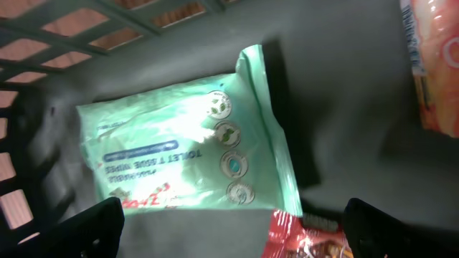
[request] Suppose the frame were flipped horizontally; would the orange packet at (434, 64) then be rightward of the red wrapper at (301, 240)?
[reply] no
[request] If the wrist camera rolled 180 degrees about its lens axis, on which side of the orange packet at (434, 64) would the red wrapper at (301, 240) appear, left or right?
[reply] right
